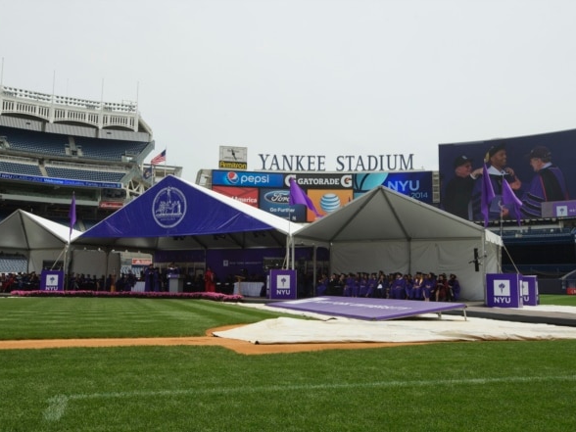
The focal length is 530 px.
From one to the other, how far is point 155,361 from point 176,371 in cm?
78

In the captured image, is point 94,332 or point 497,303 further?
point 497,303

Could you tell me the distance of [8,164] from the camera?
5578cm

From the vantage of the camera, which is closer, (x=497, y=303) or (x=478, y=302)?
(x=497, y=303)

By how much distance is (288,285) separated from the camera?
23298 mm

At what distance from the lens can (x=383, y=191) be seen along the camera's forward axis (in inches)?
853

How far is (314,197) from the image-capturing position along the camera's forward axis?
54241 millimetres

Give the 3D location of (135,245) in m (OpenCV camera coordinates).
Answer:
(-9.69, 1.87, 33.65)

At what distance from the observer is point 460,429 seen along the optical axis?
12.9 feet

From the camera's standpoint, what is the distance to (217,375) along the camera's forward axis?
574 centimetres

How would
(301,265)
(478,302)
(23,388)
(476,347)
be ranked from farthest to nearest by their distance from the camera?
(301,265) → (478,302) → (476,347) → (23,388)

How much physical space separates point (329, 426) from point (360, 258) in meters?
23.7

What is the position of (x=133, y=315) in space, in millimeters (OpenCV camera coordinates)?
(-4095, 2652, 14032)

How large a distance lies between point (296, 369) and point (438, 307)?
832 cm

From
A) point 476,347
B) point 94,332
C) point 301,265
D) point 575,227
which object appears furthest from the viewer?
point 575,227

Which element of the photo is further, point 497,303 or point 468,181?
point 468,181

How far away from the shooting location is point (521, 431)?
3.89 meters

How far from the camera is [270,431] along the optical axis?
382cm

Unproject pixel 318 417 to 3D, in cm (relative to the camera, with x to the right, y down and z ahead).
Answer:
(24, 159, 417)

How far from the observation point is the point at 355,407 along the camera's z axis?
448 centimetres

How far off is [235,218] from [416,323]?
42.7 feet

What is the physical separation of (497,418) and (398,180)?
5045cm

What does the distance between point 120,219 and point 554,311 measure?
20872mm
